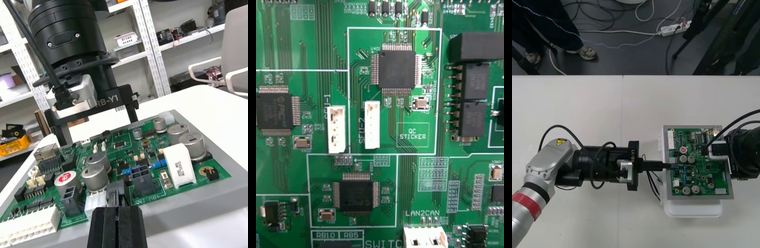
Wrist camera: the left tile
Measured from the camera, the surface at (198,231) is 137 mm away.
The range from the camera to the surface at (171,78) is 2792 mm.
The nearer to the camera, of the plug seen at (115,194) and the surface at (193,99), is the plug seen at (115,194).
Along the camera's viewing axis, the surface at (192,211) is 126 mm out.
The picture puts the surface at (83,210) at a depth of 148 mm.
From the lens, the surface at (102,48) is about 284 mm away.
Relative to the camera, the surface at (132,231) sits at a depth of 92 mm.
